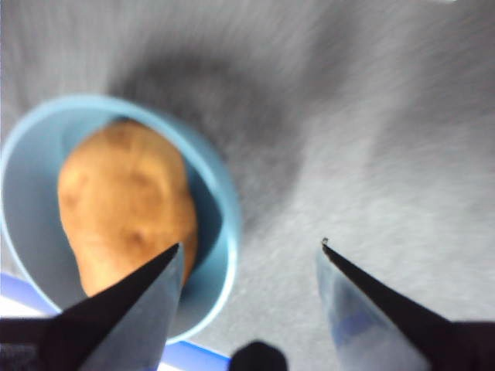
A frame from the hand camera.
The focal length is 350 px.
Were the potato moved across to the gripper's other side, would it appear right of the gripper in the image?
Options: no | yes
Answer: yes
If the robot turns its camera a little to the right, does the potato move toward the middle of the view?
Options: no | yes
Answer: no
